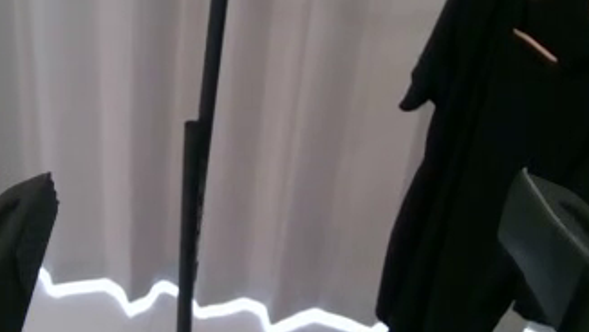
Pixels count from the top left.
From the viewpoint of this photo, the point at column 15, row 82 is 138 centimetres away.
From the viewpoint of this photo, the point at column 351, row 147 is 148 centimetres away.
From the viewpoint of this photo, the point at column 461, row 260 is 79 centimetres away.
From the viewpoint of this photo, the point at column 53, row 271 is 158 centimetres away.
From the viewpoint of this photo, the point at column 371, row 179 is 152 centimetres away.
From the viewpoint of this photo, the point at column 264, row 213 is 156 centimetres away.
